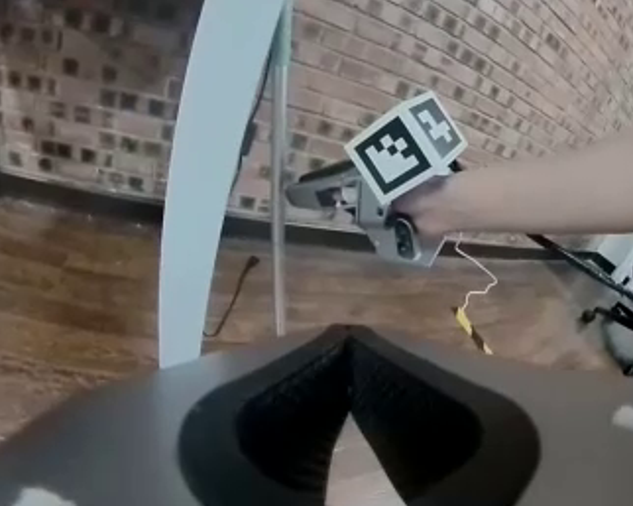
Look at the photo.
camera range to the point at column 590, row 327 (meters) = 1.22
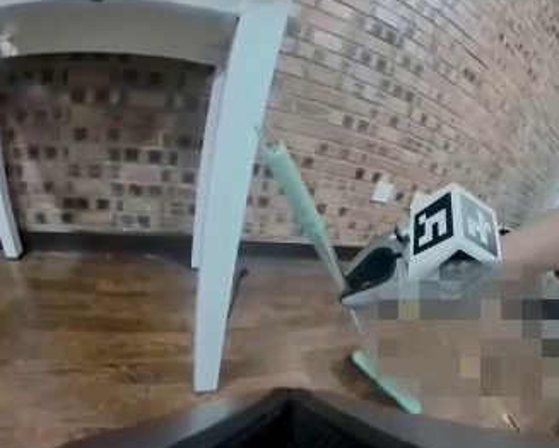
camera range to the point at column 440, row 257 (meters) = 0.19
